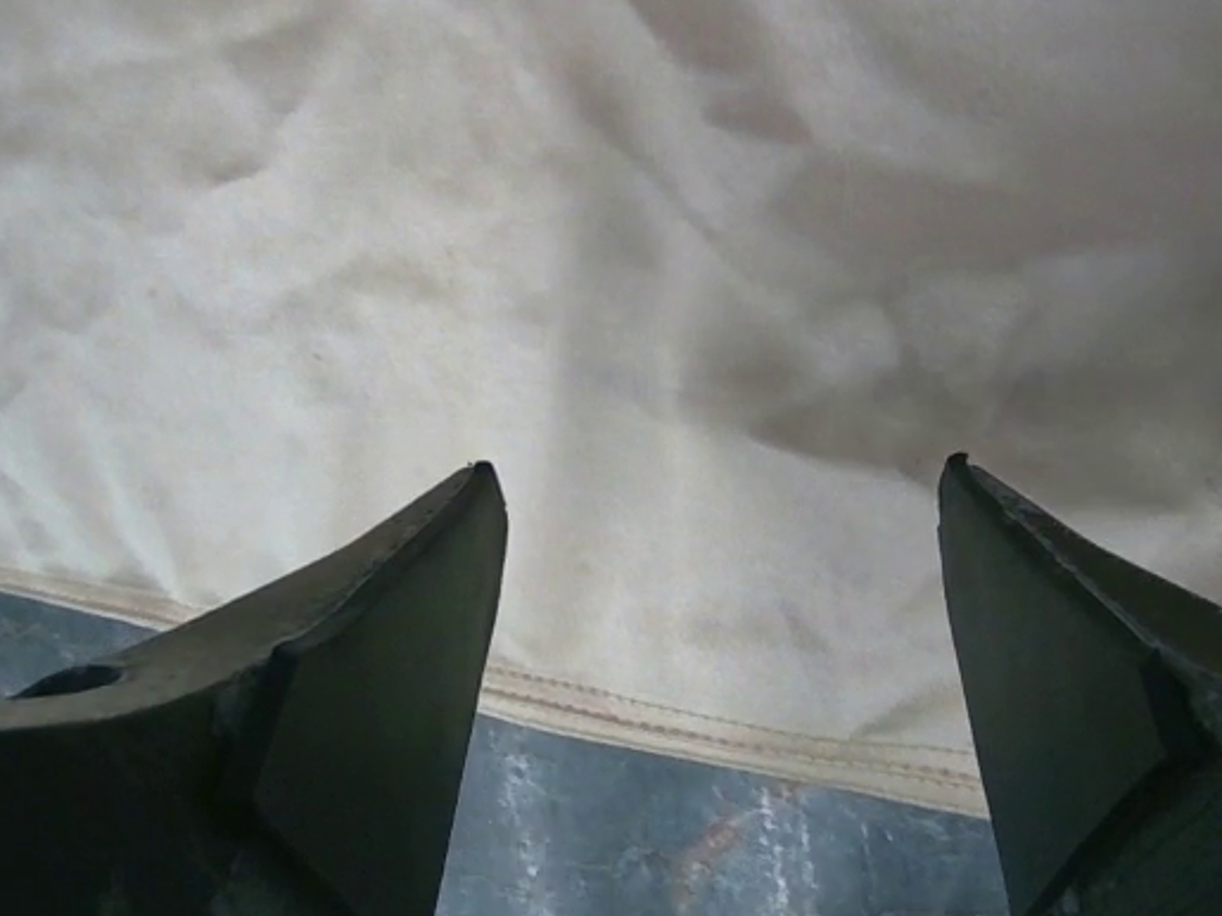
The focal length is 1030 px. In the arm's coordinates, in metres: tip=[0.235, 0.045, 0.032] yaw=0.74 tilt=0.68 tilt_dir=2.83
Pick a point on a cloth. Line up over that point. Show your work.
Cloth: pixel (703, 155)
Spot straight below the gripper: (781, 425)
Error right in the image ≈ -0.013 m
Error up in the image ≈ 0.045 m
Image right, in the arm's axes = (cos(yaw), sin(yaw)) = (cos(0.74), sin(0.74)) = (0.738, 0.674)
Image up, in the arm's axes = (-sin(yaw), cos(yaw)) = (-0.674, 0.738)
Move = error right × image right + error up × image up = -0.013 × (0.738, 0.674) + 0.045 × (-0.674, 0.738) = (-0.040, 0.024) m
New position = tip + move = (0.235, 0.045) + (-0.040, 0.024) = (0.195, 0.069) m
Length of the move = √((-0.040)² + 0.024²) = 0.047 m
Lined up before the move (within 0.02 m)? 0.047 ≥ 0.02, so no
